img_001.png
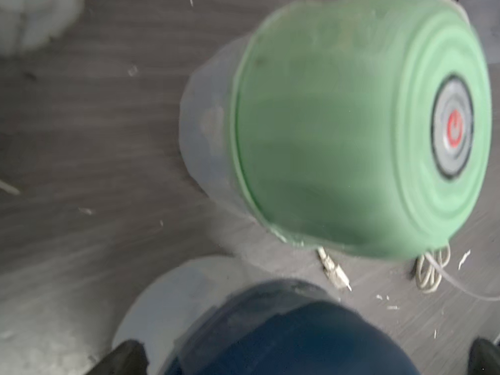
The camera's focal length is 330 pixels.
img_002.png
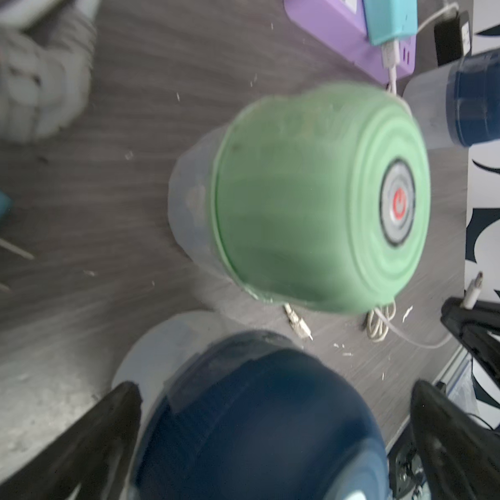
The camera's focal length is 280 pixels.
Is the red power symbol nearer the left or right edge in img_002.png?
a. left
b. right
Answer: b
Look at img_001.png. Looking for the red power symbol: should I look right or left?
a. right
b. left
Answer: a
